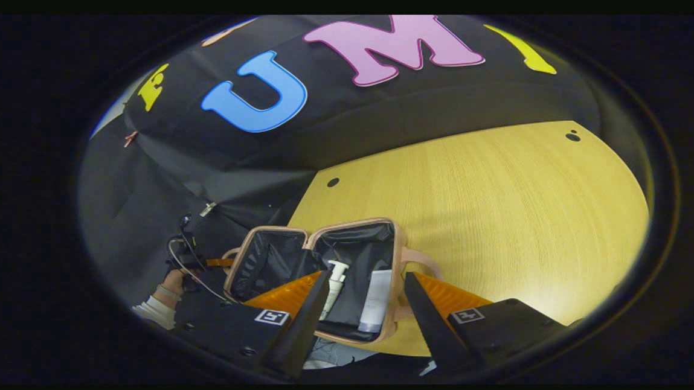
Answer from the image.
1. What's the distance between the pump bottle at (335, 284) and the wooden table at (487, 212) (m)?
0.369
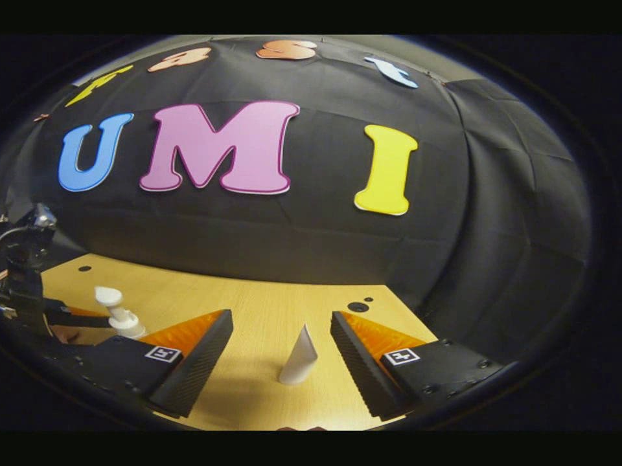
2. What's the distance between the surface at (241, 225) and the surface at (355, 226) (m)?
0.295
